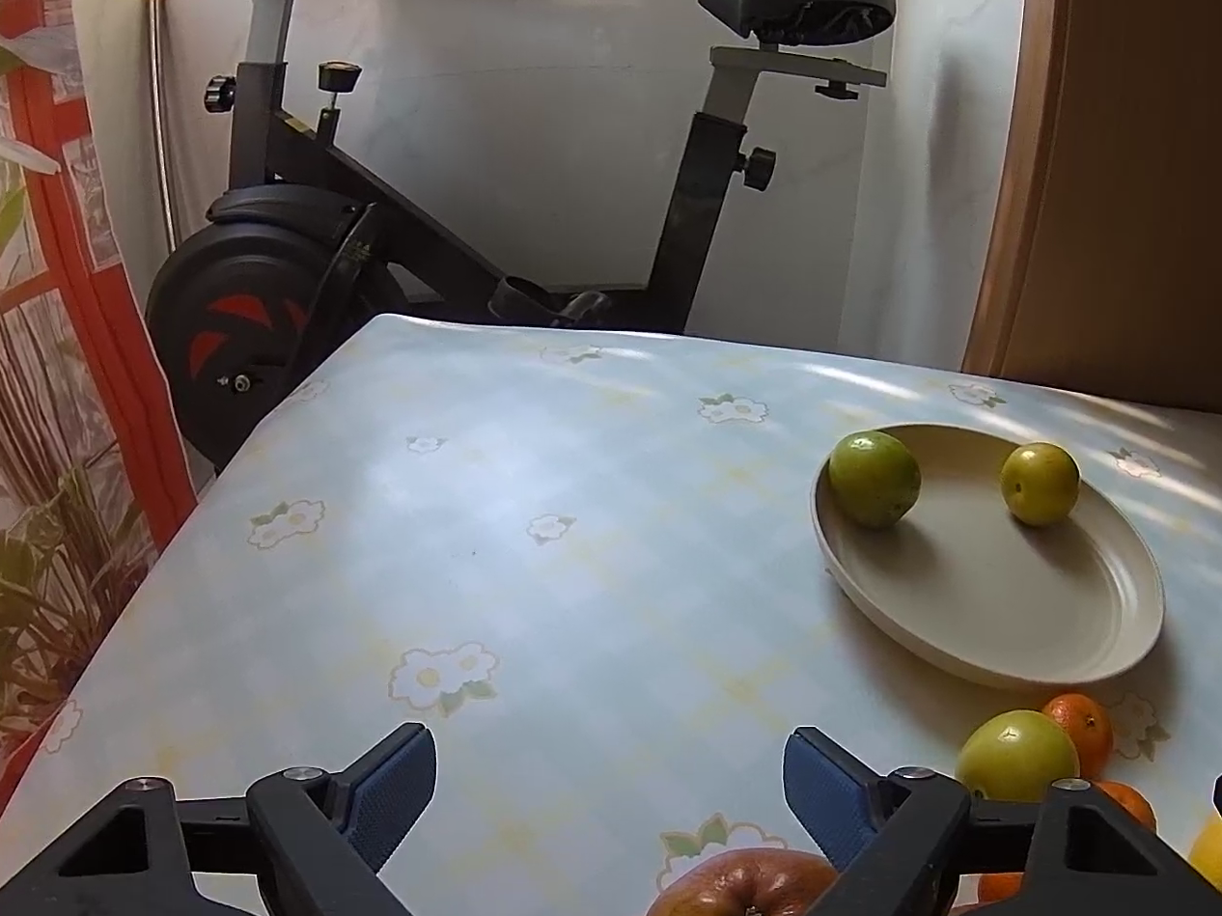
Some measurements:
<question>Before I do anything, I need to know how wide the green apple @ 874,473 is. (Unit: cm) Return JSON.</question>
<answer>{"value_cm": 4.9}</answer>
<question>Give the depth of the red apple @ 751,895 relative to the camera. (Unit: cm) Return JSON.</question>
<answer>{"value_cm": 19.1}</answer>
